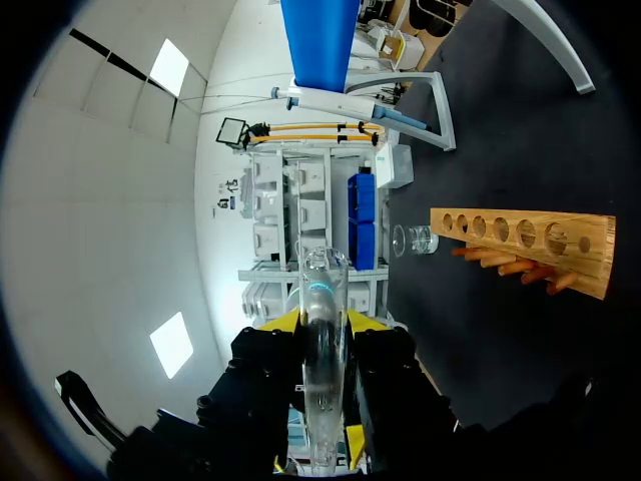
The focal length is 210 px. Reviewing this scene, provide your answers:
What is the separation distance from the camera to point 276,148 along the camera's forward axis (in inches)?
69.16

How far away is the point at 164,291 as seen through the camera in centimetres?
169.9

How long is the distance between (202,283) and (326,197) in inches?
80.83

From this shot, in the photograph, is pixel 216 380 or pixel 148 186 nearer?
pixel 148 186

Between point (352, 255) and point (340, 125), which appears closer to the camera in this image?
point (340, 125)

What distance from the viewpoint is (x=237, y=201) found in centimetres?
234.4

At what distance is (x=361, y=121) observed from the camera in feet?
5.92

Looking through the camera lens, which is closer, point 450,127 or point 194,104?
point 450,127

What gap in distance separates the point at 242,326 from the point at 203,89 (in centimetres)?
339.5

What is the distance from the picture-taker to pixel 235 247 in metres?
2.41

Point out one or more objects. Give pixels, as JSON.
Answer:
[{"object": "beaker", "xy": [416, 241]}]

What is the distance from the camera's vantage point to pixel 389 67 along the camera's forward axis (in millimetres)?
2023

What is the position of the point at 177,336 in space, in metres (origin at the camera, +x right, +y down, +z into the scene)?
(-1.635, 1.139, 1.724)

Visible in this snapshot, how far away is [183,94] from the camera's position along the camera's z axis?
1729 millimetres

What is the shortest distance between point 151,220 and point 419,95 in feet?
7.41

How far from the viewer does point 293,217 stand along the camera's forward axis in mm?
2247

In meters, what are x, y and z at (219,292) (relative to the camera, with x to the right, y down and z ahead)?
(-1.393, 0.774, 2.489)

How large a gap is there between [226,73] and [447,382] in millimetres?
3581
